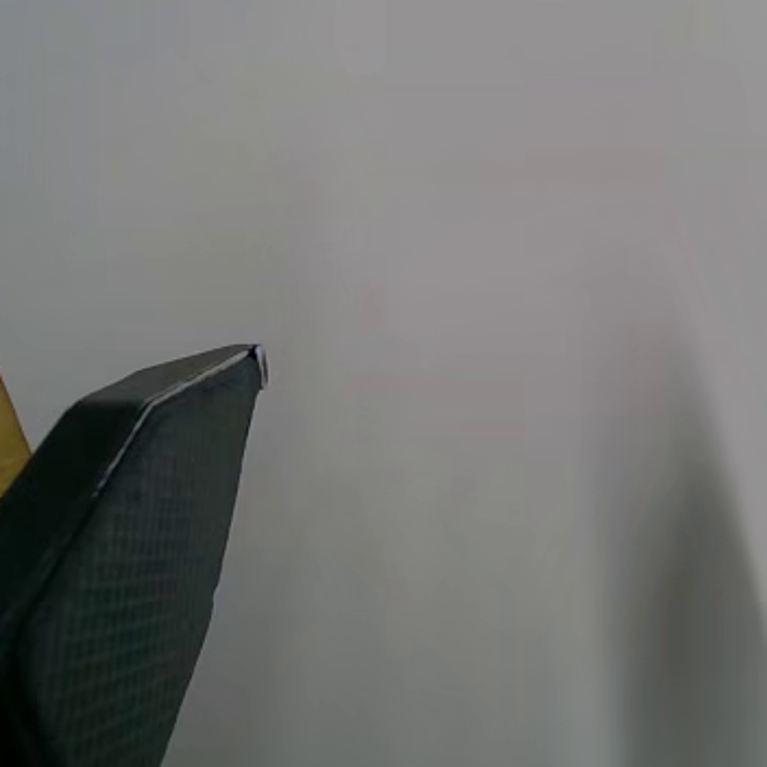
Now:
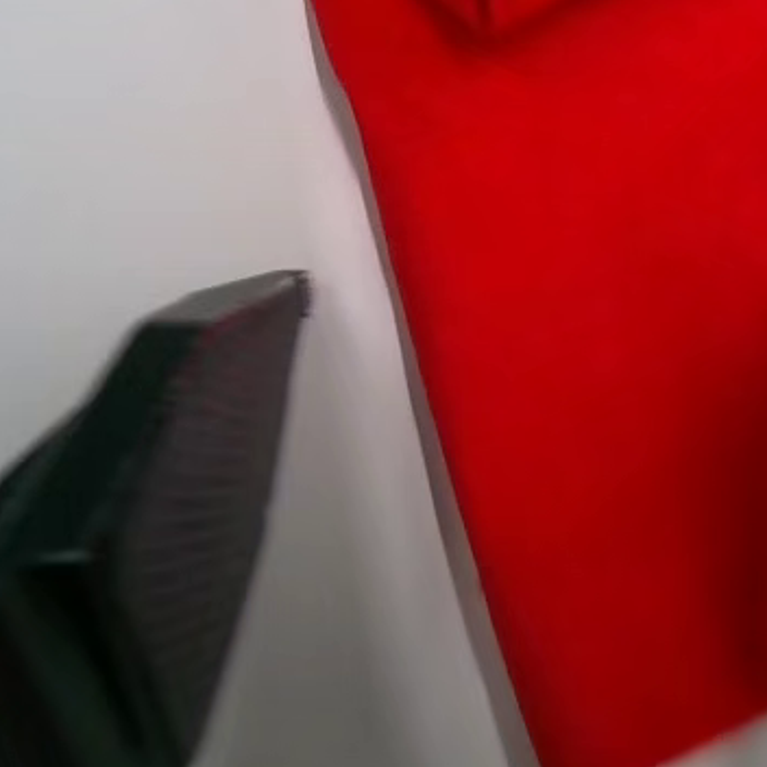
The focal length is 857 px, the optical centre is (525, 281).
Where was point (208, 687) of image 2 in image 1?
on the gripper
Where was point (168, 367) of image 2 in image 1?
on the gripper
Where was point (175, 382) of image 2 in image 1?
on the gripper
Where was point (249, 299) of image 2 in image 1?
on the gripper
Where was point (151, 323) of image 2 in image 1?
on the gripper
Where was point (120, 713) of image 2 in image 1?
on the gripper
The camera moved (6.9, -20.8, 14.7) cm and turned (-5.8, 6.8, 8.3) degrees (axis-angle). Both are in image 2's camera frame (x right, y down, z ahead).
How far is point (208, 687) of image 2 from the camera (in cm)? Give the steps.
Match in image 1: it moves with the camera, so can't triangulate
Estimated depth ~ 7.2 cm
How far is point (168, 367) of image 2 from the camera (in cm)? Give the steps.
Match in image 1: it moves with the camera, so can't triangulate
Estimated depth ~ 6.7 cm
